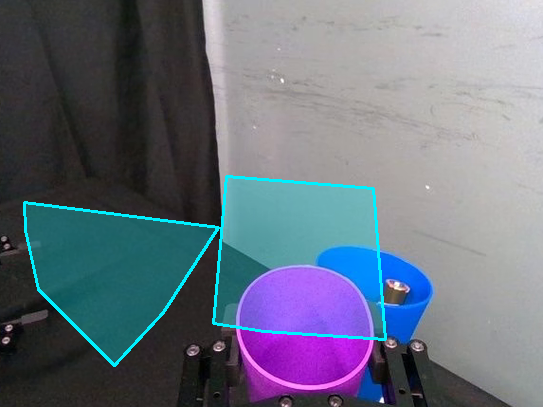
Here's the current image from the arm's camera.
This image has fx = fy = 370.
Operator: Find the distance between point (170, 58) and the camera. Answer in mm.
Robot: Point (170, 58) sits about 789 millimetres away.
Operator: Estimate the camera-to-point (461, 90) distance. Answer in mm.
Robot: I'd say 535 millimetres.
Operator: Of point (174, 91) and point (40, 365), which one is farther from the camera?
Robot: Looks like point (174, 91).
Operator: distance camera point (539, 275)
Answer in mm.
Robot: 557 millimetres, roughly.
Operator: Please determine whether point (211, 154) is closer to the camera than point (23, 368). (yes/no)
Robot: No
